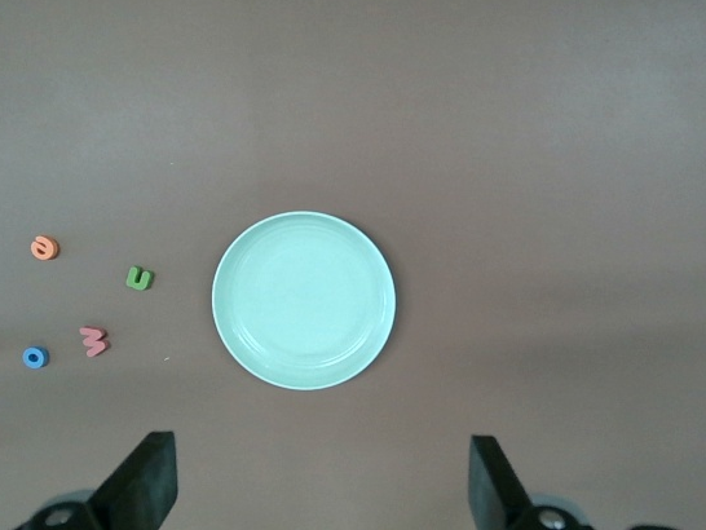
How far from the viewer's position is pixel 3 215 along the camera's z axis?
0.563 metres

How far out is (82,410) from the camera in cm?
60.0

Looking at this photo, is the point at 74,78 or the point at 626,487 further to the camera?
the point at 626,487

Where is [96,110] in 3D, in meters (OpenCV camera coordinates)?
(-0.277, -0.167, 0.540)

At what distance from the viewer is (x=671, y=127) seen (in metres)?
0.524

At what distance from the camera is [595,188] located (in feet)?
1.760

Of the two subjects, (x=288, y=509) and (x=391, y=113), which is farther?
(x=288, y=509)

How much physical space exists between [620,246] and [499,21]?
0.274 m

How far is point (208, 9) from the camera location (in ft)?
1.704

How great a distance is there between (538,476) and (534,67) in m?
0.467

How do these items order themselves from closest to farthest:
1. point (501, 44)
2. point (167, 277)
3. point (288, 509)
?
point (501, 44) → point (167, 277) → point (288, 509)

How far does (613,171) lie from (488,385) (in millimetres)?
275

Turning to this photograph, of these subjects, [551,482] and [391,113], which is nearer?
[391,113]

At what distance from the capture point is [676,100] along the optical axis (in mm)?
519

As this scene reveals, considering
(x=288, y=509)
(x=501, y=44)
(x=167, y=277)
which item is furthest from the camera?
(x=288, y=509)

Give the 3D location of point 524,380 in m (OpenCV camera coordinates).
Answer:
(0.198, 0.134, 0.574)

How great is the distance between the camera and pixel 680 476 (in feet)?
1.925

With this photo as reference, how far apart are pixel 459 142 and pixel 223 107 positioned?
10.07 inches

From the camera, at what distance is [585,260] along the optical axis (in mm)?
550

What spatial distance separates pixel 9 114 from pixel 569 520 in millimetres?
646

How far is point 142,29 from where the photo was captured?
0.525 metres

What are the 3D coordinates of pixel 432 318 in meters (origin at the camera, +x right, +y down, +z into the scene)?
(0.090, 0.061, 0.566)

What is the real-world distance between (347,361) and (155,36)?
40.5 cm
